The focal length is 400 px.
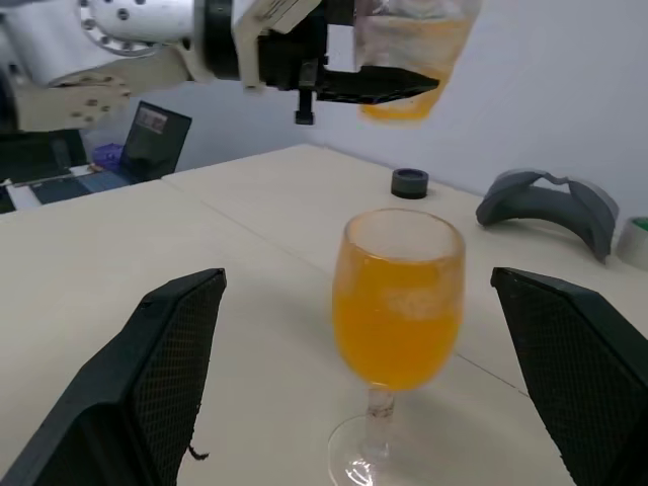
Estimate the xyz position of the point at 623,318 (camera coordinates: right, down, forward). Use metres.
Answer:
(0.054, 0.013, 0.069)

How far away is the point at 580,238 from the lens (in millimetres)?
542

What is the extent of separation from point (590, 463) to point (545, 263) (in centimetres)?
47.4

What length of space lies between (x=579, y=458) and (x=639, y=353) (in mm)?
22

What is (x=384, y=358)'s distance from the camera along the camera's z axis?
0.176 meters

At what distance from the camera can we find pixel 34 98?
0.232m

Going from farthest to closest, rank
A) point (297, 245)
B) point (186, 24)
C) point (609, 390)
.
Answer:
point (297, 245) → point (186, 24) → point (609, 390)

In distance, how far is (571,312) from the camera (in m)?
0.072

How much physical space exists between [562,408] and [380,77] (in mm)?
212

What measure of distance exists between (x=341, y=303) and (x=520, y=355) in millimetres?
99

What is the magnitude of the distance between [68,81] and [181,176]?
0.518 m

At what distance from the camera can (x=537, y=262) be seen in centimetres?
47.9

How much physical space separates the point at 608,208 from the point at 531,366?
19.39 inches

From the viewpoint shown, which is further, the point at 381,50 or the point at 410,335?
the point at 381,50

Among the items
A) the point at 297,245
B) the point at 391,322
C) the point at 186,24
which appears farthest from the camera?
the point at 297,245

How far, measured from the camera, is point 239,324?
367mm

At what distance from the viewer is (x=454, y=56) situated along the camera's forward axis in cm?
23.6

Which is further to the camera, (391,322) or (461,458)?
(461,458)

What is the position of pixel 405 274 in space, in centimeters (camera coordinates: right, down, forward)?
(3.7, 1.2, 16.1)

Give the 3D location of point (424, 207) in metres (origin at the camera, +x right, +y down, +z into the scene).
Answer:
(0.173, -0.060, 0.625)

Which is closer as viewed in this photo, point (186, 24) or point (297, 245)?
point (186, 24)

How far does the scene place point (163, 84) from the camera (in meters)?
0.262

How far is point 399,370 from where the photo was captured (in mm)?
178
